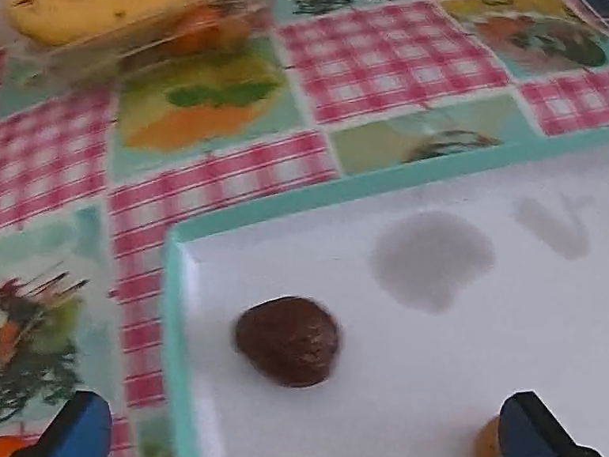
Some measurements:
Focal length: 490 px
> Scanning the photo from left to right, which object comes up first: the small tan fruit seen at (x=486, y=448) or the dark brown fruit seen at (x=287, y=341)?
The dark brown fruit.
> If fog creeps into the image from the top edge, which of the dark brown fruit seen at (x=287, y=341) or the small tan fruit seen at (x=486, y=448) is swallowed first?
The dark brown fruit.
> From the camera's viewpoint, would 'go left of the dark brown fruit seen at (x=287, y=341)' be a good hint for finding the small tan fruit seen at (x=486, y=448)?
No.
